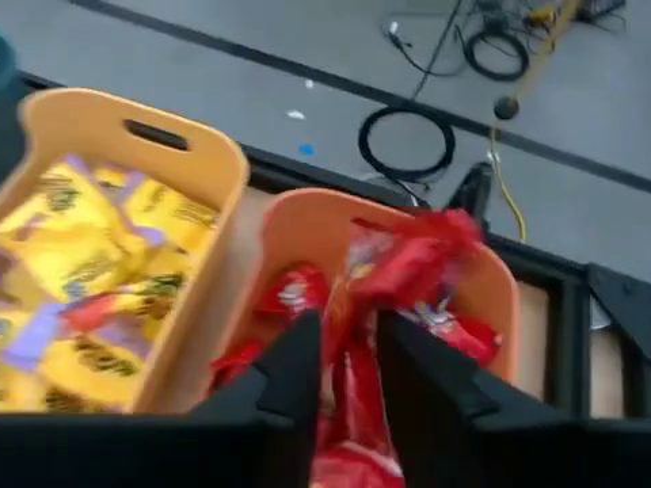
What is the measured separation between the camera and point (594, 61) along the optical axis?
6.404 ft

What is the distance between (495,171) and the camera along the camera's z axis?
153.5 cm

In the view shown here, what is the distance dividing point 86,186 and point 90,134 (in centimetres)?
4.4

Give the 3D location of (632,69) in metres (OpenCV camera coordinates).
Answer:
(1.338, -0.761, 1.952)

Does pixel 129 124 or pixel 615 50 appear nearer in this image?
pixel 129 124

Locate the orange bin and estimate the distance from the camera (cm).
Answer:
(490, 293), 24.6 cm

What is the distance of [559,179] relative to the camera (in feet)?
5.107

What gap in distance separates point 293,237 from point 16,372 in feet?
0.536

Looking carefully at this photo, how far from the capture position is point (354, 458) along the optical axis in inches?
7.62

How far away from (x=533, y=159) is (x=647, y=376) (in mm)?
1455

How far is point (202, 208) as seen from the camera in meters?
0.296

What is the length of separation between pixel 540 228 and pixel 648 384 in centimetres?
125.4

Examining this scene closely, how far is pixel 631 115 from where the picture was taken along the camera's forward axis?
5.878 feet

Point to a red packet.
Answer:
[356, 393]

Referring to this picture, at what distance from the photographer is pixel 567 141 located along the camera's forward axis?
5.457 feet

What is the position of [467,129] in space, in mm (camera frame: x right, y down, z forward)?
(516, -419, 1626)

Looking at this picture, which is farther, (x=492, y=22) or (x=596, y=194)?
(x=492, y=22)

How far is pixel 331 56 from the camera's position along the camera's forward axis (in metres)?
1.732

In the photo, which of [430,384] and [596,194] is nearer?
[430,384]

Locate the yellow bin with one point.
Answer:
[198,149]
